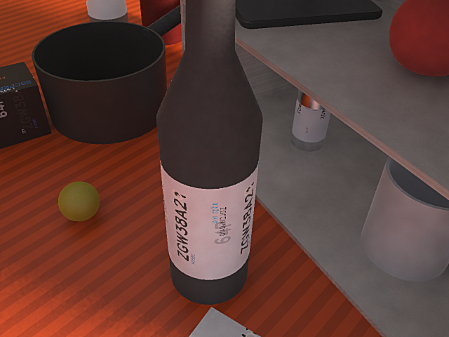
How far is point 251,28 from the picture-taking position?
0.450 metres

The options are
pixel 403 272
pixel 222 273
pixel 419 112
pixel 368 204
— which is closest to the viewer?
pixel 419 112

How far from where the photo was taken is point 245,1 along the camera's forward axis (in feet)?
1.590

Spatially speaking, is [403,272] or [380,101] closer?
[380,101]

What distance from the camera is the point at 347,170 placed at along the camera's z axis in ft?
1.810

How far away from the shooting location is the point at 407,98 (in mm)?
362

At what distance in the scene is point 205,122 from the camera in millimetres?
287

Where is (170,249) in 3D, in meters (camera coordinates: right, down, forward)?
(-0.048, 0.072, 0.395)

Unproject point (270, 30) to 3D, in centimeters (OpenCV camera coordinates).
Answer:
(4.6, -13.9, 45.0)

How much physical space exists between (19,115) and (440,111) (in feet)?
1.565

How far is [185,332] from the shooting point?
39.5cm

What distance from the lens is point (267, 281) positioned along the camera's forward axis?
43.7 cm

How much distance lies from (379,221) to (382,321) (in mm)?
89

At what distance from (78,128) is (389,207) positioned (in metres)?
0.386

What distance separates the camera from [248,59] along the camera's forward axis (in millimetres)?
615

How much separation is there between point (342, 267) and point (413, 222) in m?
0.089
